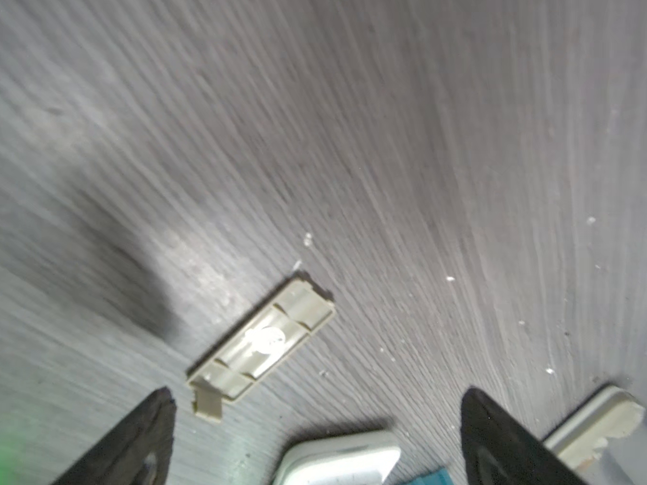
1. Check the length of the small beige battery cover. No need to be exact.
It's 59mm long.
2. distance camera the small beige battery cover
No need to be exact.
It's 117mm away.
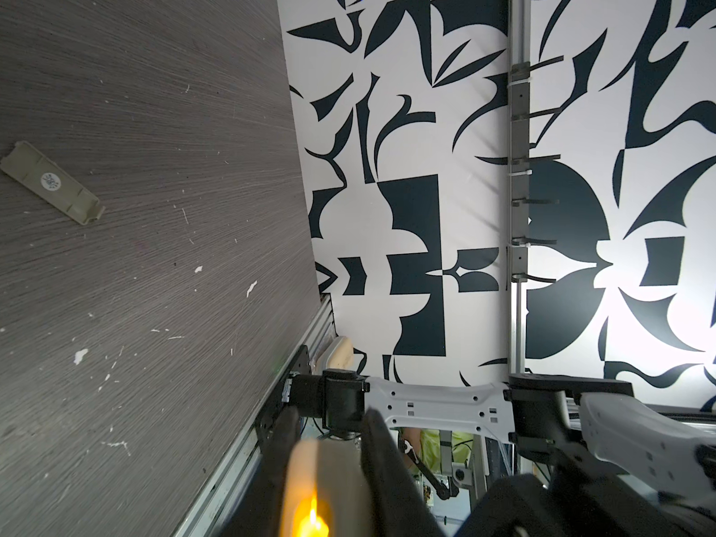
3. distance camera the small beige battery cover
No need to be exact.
It's 193mm away.
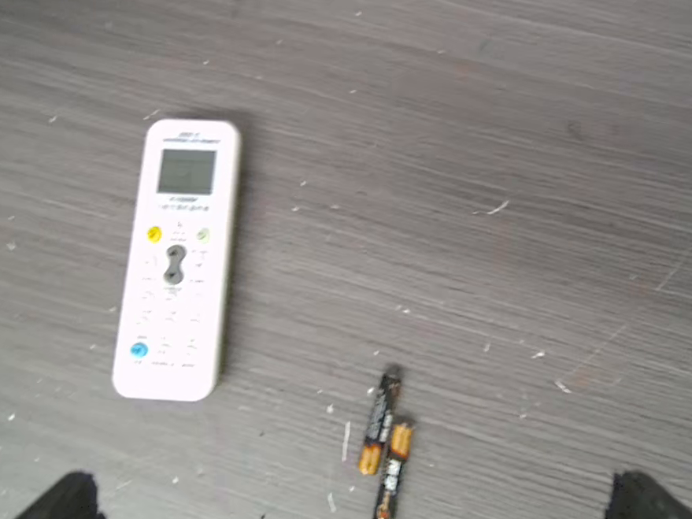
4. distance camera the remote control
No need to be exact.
It's 256mm away.
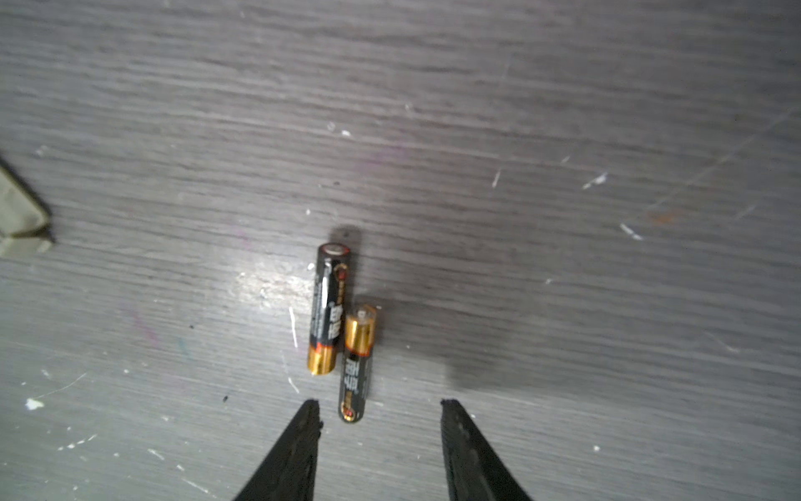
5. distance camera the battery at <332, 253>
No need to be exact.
It's 83mm away.
